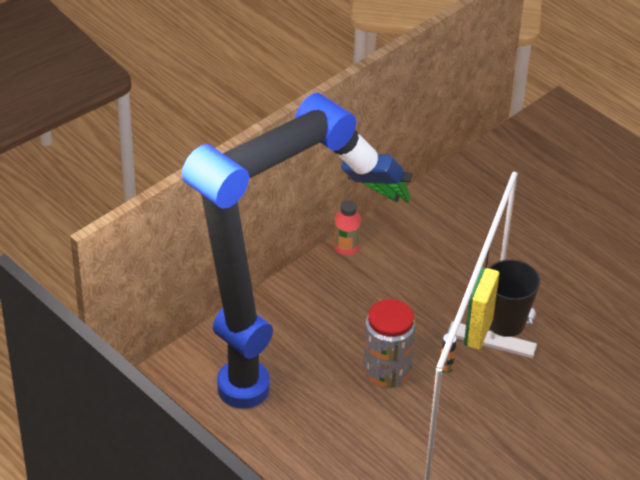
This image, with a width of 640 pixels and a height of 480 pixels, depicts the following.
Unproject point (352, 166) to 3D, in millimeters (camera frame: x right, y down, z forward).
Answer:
(56, -126, 3145)

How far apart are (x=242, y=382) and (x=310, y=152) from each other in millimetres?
560

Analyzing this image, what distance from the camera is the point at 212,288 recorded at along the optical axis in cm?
354.1

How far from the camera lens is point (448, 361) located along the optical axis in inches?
110.50

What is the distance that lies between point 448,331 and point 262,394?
0.373m

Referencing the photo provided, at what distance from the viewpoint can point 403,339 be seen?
3146 mm

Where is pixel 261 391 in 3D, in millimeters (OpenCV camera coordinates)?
(-102, 263, 3181)

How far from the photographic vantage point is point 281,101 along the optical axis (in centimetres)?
469.2

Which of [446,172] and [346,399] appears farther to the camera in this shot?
[446,172]

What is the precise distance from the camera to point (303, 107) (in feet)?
9.994

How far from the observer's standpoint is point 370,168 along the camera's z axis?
3155mm

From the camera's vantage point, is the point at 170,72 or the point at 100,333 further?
the point at 170,72

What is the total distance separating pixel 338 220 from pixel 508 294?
1.594 feet

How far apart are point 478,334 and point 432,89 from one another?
0.939 m

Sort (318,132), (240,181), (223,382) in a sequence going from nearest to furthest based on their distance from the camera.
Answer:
(240,181)
(318,132)
(223,382)

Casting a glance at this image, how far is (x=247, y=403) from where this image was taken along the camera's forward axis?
3181 mm

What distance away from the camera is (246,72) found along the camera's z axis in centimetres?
476.9
